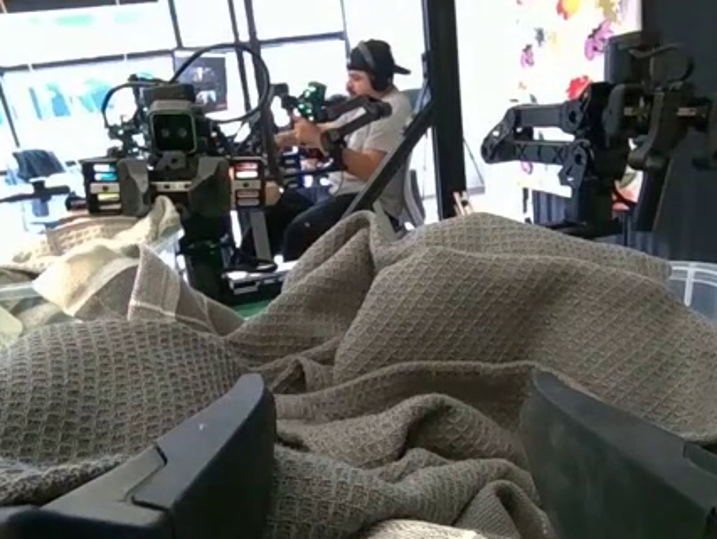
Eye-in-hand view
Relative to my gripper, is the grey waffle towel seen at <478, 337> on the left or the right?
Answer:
right
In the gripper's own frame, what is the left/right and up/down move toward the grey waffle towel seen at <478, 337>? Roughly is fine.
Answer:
0.04 m to the right, 0.03 m down
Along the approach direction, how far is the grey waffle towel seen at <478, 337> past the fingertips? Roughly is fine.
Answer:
0.11 m
